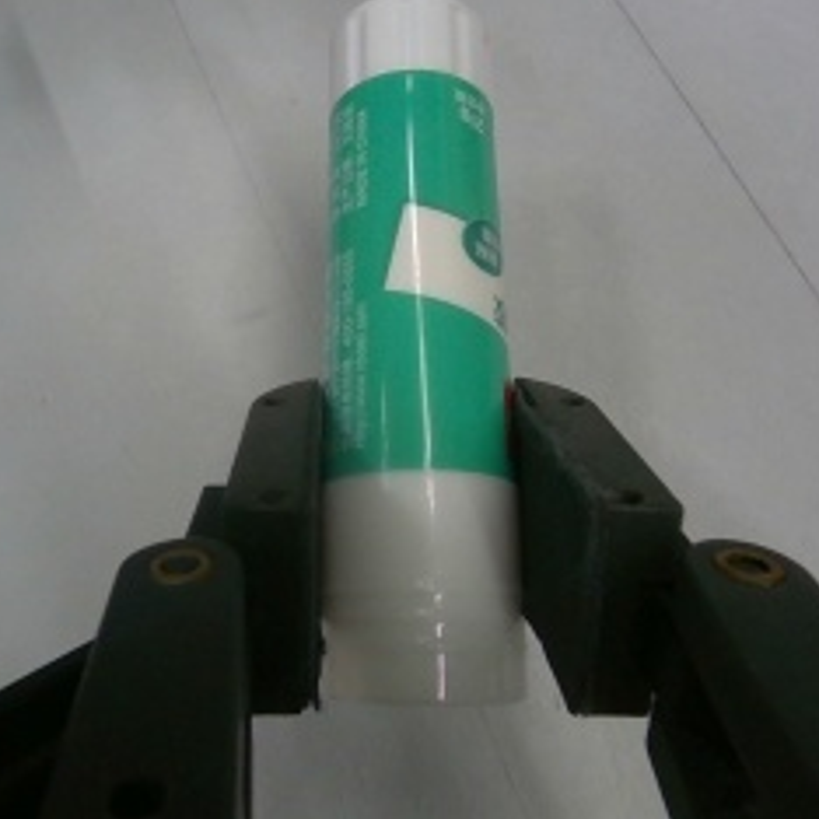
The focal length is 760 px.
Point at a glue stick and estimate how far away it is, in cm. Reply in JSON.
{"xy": [425, 635], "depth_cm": 7.2}
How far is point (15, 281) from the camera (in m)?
0.159
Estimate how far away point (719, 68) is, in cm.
16.2
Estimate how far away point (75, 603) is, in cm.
13.9
